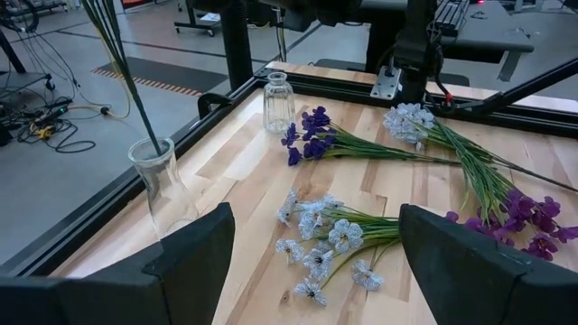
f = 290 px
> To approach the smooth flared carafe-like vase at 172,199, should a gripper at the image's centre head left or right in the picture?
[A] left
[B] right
[A]
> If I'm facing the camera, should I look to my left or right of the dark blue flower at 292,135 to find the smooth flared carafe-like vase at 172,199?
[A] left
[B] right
[B]
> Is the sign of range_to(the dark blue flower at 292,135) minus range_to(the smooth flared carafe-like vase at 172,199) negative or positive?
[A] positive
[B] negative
[A]
